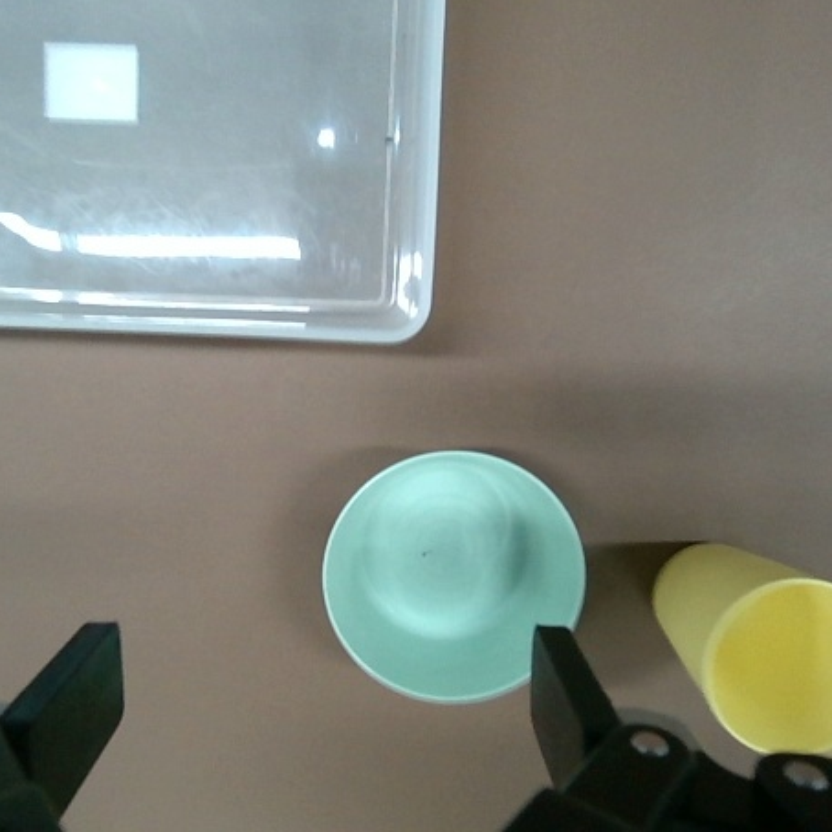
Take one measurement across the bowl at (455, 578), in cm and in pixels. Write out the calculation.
True span: about 12.2 cm
Opposite edges: (367, 673), (536, 478)
Span in the image = sqrt((536 - 367)^2 + (673 - 478)^2) = 258 px
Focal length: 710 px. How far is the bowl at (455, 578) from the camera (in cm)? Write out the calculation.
Distance from the camera = focal length * true span / span in the image = 710 * 12.2 / 258 = 33.6 cm
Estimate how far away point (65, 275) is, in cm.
35.5
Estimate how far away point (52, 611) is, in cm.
37.2
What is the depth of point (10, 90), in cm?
34.6
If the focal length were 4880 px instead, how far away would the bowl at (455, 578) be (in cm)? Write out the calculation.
Distance from the camera = focal length * true span / span in the image = 4880 * 12.2 / 258 = 230.8 cm
